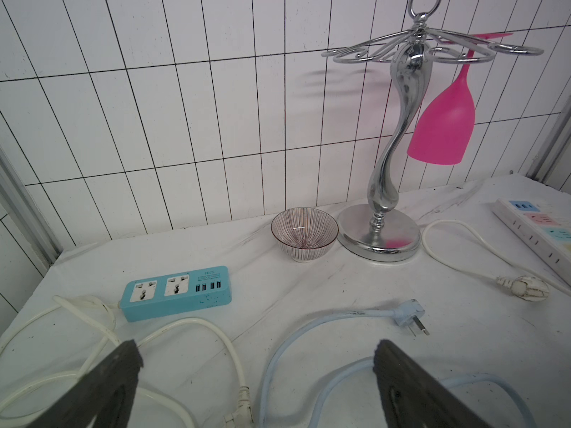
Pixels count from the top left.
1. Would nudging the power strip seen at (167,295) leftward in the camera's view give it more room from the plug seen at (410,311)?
yes
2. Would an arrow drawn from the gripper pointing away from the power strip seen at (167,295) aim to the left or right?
right
